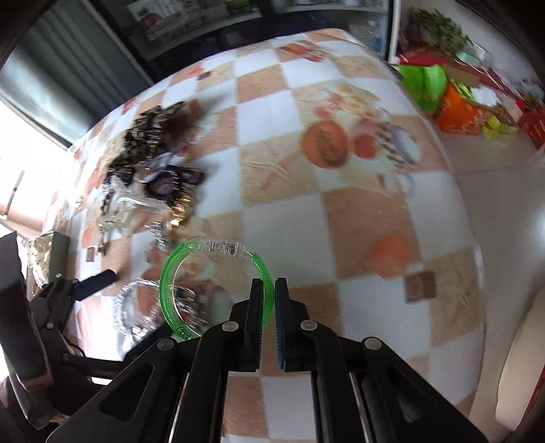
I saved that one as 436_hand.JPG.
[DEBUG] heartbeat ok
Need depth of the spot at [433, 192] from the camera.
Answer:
approx. 4.9 inches
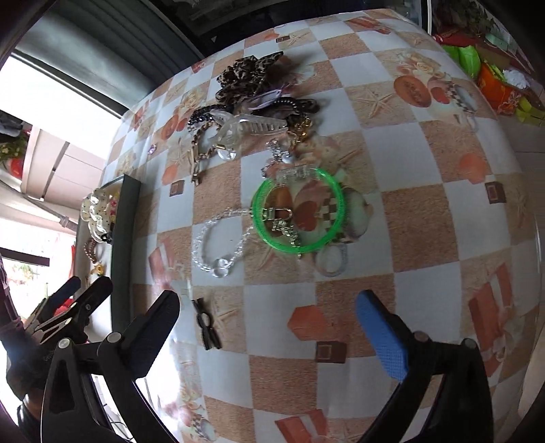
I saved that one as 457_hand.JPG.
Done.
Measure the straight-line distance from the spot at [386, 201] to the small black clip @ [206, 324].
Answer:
approx. 8.0 inches
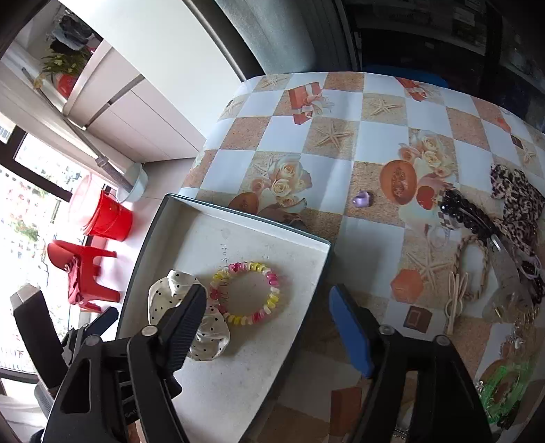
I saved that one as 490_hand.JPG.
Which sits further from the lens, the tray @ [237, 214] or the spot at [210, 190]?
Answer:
the spot at [210, 190]
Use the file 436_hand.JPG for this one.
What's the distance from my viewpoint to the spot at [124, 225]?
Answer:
approx. 7.1 inches
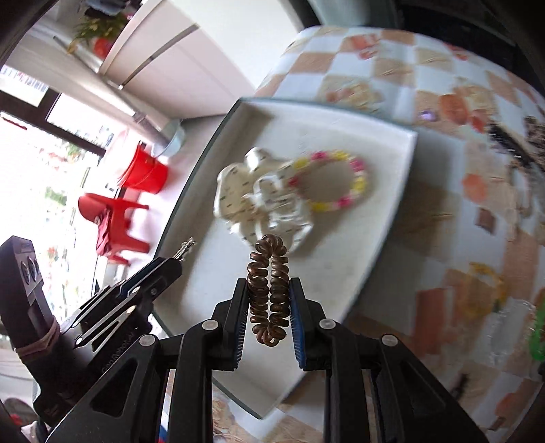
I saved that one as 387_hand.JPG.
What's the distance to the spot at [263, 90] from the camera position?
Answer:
approx. 10.4 inches
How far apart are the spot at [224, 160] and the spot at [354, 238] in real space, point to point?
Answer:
approx. 7.1 inches
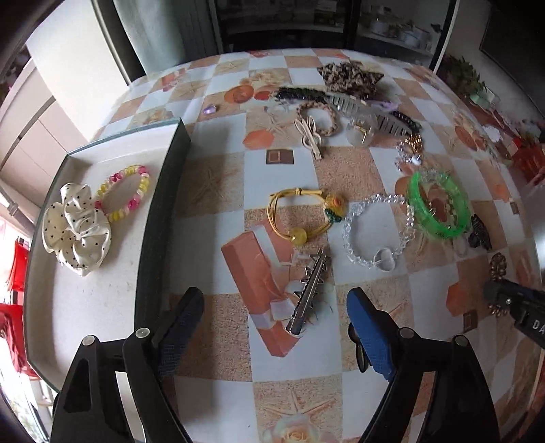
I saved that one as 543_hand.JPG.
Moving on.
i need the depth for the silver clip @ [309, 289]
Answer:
approx. 5.5 inches
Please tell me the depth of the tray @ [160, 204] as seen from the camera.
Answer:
approx. 5.9 inches
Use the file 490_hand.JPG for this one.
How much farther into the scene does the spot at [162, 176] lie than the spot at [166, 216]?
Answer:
approx. 41.3 inches
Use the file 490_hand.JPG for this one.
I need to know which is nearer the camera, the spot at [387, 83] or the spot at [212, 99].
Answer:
the spot at [387, 83]
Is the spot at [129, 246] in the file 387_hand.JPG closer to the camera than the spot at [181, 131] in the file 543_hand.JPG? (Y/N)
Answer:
N
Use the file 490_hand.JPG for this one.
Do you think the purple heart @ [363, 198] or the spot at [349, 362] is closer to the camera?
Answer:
the spot at [349, 362]
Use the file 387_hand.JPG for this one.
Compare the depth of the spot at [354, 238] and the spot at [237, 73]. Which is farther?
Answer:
the spot at [237, 73]
